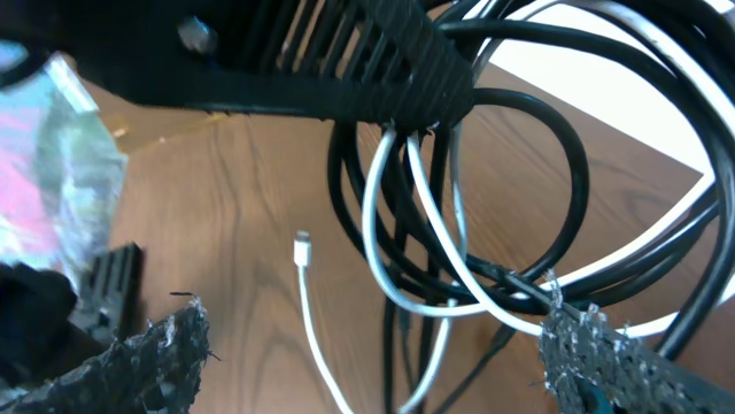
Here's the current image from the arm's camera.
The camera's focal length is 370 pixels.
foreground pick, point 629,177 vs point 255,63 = point 255,63
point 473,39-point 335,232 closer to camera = point 473,39
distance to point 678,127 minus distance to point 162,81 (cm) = 40.2
